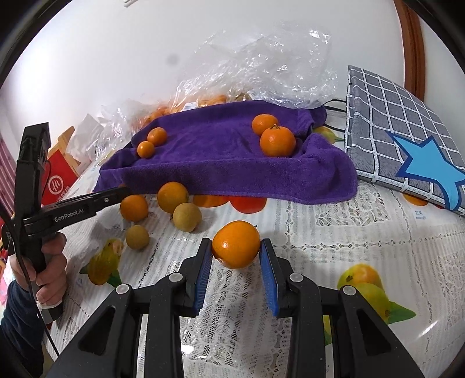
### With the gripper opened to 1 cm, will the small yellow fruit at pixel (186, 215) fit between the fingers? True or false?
False

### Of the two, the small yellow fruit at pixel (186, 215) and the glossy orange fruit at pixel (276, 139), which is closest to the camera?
small yellow fruit

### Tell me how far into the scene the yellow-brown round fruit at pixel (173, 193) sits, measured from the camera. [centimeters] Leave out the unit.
17.2

